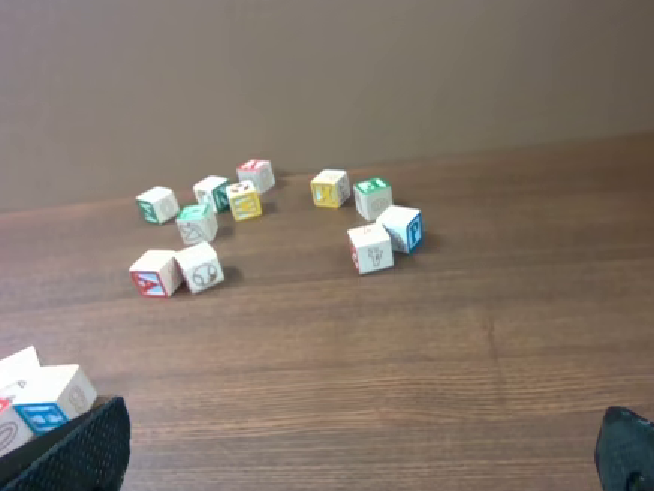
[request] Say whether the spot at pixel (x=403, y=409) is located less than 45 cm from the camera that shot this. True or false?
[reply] True.
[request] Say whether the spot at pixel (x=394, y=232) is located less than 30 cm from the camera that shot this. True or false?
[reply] False.
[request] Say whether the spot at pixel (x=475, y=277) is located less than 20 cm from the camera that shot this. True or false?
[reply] False.
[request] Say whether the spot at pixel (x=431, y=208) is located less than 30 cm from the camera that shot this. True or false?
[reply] False.
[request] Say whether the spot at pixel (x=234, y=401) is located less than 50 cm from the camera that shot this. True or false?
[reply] True.
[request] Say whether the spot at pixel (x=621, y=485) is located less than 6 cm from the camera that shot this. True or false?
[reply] False.
